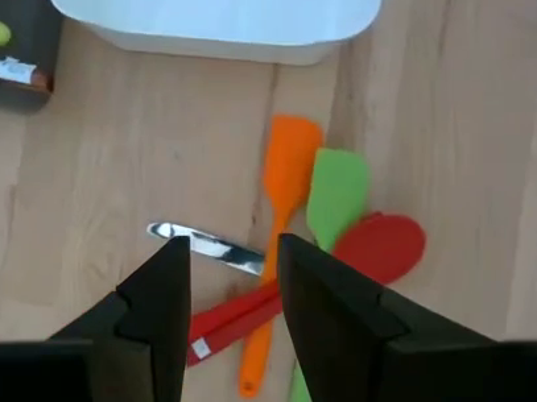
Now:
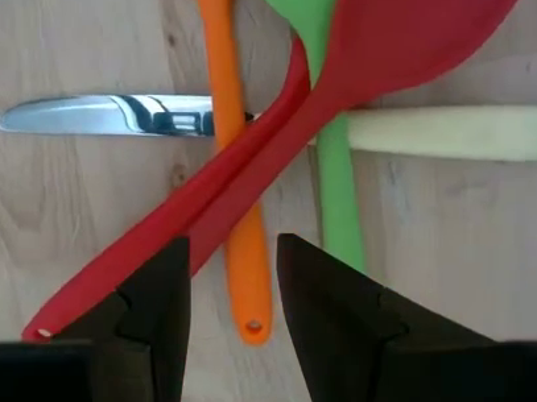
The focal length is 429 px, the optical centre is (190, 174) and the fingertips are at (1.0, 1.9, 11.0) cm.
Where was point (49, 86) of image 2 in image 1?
[181, 219]
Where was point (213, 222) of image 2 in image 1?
[243, 323]
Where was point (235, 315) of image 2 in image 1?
[239, 379]
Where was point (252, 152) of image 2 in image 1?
[278, 293]
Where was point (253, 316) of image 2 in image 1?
[250, 380]
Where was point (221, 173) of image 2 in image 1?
[260, 298]
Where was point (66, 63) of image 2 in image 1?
[194, 210]
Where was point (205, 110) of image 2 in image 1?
[259, 261]
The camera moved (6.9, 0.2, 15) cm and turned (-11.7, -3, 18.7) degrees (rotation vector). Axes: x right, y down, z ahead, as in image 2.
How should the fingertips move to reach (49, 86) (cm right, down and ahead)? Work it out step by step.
Match in image 1: (181, 219)
Lens distortion: small
Without the rotation = (181, 219) rotated by (11.7, 3, -18.7) degrees = (204, 129)
Shift in x = 204 - 49 = 155 px
Pixels from centre = 204 - 190 = 14 px
Depth = (focal length · move right - pixels from centre · move ahead) / shift = (429 · 6.9 - 14 · 15) / 155 = (2960.1 - 210) / 155 = 2750.1 / 155 = 17.7 cm
Right of the camera = (x - centre x) · depth / focal length = (49 - 190) · 17.7 / 429 = -5.8 cm
Down from the camera = (y - centre y) · depth / focal length = (86 - 174) · 17.7 / 429 = -3.6 cm
From the fingertips = (right, down, depth) - fingertips = (-5.8, -3.6, 17.7) - (1.0, 1.9, 11.0) = (-6.8, -5.5, 6.7) cm
If I closed now, would that point be between the fingertips? no
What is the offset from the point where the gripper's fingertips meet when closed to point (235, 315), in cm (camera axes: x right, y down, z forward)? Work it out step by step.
Match in image 1: (239, 379)
Lens distortion: small
Without the rotation = (239, 379) rotated by (11.7, 3, -18.7) degrees = (304, 255)
Shift in x = 304 - 235 = 69 px
Pixels from centre = 304 - 190 = 114 px
Depth = (focal length · move right - pixels from centre · move ahead) / shift = (429 · 6.9 - 114 · 15) / 69 = (2960.1 - 1710) / 69 = 1250.1 / 69 = 18.1 cm
Right of the camera = (x - centre x) · depth / focal length = (235 - 190) · 18.1 / 429 = 1.9 cm
Down from the camera = (y - centre y) · depth / focal length = (315 - 174) · 18.1 / 429 = 5.9 cm
From the fingertips = (right, down, depth) - fingertips = (1.9, 5.9, 18.1) - (1.0, 1.9, 11.0) = (0.9, 4.0, 7.1) cm
If I closed now, would that point be between the fingertips? no
